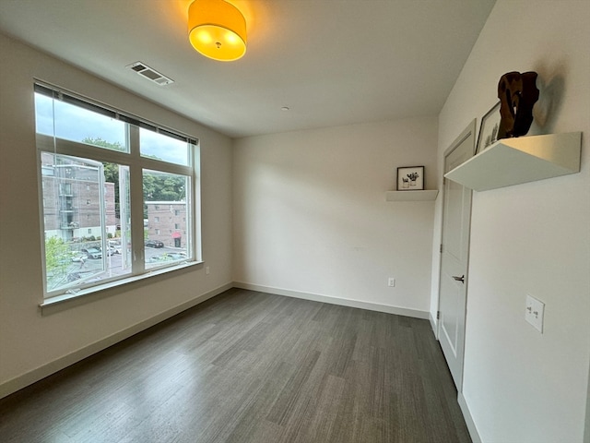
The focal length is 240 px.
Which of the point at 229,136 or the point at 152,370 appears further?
the point at 229,136

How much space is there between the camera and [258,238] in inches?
168

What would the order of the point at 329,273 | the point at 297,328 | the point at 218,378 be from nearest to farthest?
the point at 218,378, the point at 297,328, the point at 329,273

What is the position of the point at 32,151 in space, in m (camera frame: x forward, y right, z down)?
(1.95, -2.13, -0.57)

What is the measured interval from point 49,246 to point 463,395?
3.60m

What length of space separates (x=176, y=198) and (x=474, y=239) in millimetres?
3456

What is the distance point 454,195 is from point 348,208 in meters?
1.52

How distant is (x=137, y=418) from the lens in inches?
65.0

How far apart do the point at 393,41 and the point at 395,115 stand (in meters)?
1.53

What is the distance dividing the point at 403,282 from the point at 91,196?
385cm

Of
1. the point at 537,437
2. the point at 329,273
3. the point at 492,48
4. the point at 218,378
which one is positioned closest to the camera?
the point at 537,437

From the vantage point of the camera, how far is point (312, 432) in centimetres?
158

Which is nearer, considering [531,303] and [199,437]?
[531,303]

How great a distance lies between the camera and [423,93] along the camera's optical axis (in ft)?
8.43

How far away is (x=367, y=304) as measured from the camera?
354 cm

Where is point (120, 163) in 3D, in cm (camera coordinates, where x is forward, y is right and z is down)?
(265, -193, -64)

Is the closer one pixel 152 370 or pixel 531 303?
pixel 531 303

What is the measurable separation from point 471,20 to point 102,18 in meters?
2.46

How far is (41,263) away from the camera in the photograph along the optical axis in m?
2.04

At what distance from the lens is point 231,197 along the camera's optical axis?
4.41 metres

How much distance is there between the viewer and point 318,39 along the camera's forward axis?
177 centimetres

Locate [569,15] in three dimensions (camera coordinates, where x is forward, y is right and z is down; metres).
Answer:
(0.83, 0.95, -0.71)

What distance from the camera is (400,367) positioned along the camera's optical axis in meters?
2.24
